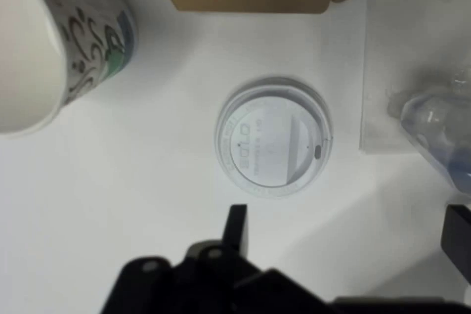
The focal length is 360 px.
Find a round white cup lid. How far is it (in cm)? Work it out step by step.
Position in the image: (273, 144)
Endpoints: (273, 77), (273, 196)
Apparent size = 196 − 77 = 119 px
Real size ≈ 9.0 cm
Distance from the camera = focal length × real size ÷ apparent size = 360 × 9.0 ÷ 119 = 27.2 cm
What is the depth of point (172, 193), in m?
0.308
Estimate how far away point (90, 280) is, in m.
0.353
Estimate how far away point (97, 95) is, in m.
0.276
